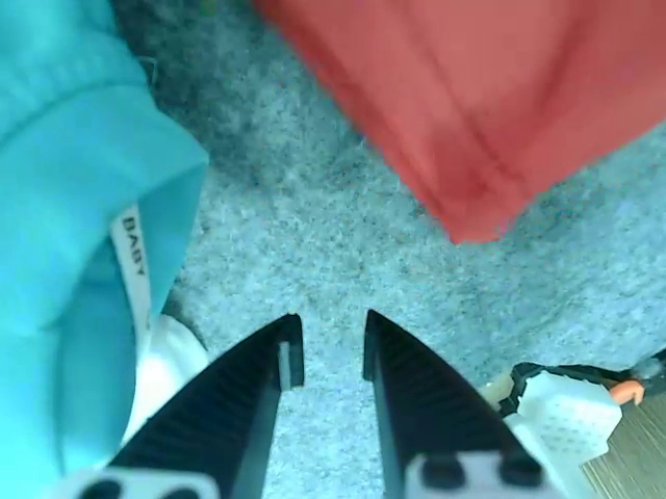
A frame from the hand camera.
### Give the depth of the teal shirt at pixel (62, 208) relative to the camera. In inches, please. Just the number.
2.8

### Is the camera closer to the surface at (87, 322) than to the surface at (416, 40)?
Yes

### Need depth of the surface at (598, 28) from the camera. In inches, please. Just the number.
5.1

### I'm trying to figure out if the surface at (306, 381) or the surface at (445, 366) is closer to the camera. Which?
surface at (445, 366)

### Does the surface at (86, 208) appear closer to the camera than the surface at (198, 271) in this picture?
Yes

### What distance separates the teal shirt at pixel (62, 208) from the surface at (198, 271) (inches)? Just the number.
3.2

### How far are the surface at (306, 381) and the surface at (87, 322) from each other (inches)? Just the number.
5.0

